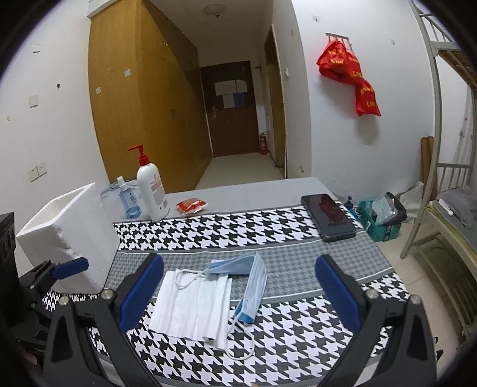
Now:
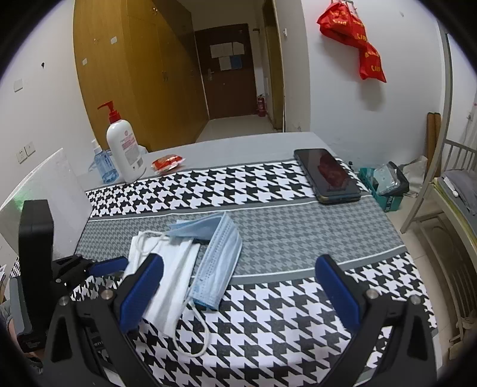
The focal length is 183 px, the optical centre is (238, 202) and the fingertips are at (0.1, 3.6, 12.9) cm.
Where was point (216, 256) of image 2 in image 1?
[254, 283]
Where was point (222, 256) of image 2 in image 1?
[257, 283]
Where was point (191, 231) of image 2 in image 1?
[227, 268]
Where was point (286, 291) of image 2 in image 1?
[302, 306]
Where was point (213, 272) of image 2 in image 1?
[253, 295]
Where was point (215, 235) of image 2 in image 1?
[250, 269]
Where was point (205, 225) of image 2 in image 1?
[239, 262]
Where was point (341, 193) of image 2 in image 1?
[340, 231]
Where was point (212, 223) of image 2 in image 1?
[244, 261]
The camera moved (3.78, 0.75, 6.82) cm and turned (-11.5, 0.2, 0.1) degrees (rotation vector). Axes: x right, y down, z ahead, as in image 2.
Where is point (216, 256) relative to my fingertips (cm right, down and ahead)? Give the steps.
In image 1: (254, 283)
Lens distortion: small
With the camera's turn undone = (254, 283) rotated by (11.5, -0.2, -0.1) degrees = (252, 242)
Parallax in x = 252 - 216 = 36 px
Pixels from centre = 252 - 238 = 14 px
Depth = (focal length * move right - pixels from centre * move ahead) / parallax = (183 * 3.78 - 14 * 6.82) / 36 = (691.74 - 95.48) / 36 = 596.26 / 36 = 16.6 cm
Right of the camera = (x - centre x) * depth / focal length = (216 - 238) * 16.6 / 183 = -2.0 cm
Down from the camera = (y - centre y) * depth / focal length = (256 - 202) * 16.6 / 183 = 4.9 cm
From the fingertips = (right, down, depth) - fingertips = (-2.0, 4.9, 16.6) - (0.1, 3.6, 12.9) = (-2.1, 1.3, 3.7) cm
Between the fingers? no
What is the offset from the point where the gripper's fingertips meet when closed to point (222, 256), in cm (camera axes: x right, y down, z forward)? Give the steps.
In image 1: (257, 283)
Lens distortion: small
With the camera's turn undone = (257, 283) rotated by (11.5, -0.2, -0.1) degrees = (255, 242)
Parallax in x = 255 - 222 = 33 px
Pixels from centre = 255 - 238 = 17 px
Depth = (focal length * move right - pixels from centre * move ahead) / parallax = (183 * 3.78 - 17 * 6.82) / 33 = (691.74 - 115.94) / 33 = 575.8 / 33 = 17.4 cm
Right of the camera ≈ -1.6 cm
Down from the camera ≈ 5.3 cm
From the fingertips = (right, down, depth) - fingertips = (-1.6, 5.3, 17.4) - (0.1, 3.6, 12.9) = (-1.7, 1.7, 4.5) cm
Between the fingers? no
